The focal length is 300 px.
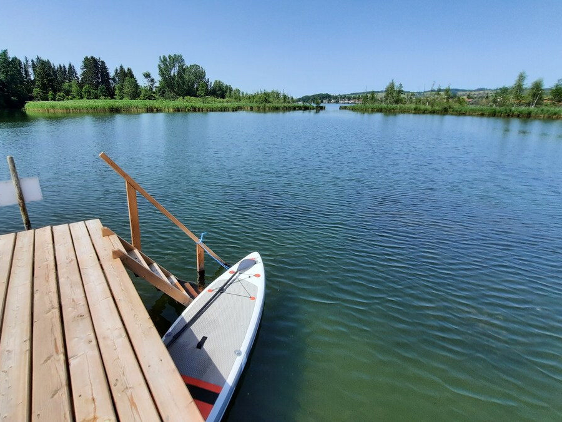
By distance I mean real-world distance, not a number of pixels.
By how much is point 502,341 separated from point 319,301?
3.26m

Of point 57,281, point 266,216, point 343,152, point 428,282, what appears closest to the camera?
point 57,281

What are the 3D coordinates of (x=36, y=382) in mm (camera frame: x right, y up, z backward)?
(-2149, -1510, -2420)

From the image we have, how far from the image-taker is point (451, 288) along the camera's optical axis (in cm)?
744

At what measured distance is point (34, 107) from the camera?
55.5m

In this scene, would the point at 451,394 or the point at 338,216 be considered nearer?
the point at 451,394

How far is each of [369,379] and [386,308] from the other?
6.31ft

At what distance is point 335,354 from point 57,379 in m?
4.22

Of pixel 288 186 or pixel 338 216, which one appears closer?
pixel 338 216

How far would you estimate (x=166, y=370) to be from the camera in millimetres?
2699

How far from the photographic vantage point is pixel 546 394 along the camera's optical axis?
500 cm

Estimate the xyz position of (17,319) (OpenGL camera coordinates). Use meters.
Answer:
(-3.01, -1.24, -3.12)

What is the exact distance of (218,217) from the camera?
1061 centimetres

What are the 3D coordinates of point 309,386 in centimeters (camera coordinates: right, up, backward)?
(41, -268, -469)

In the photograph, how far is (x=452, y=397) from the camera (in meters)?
4.78

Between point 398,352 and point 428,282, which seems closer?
point 398,352

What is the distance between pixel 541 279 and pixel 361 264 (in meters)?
4.14

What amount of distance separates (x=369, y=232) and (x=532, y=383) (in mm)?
5429

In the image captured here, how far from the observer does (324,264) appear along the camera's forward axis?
805 cm

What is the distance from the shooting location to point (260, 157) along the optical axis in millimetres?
21319

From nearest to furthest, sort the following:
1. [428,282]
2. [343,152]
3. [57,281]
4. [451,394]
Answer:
[57,281] < [451,394] < [428,282] < [343,152]

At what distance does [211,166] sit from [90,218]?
918 cm

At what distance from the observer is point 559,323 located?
6.53 meters
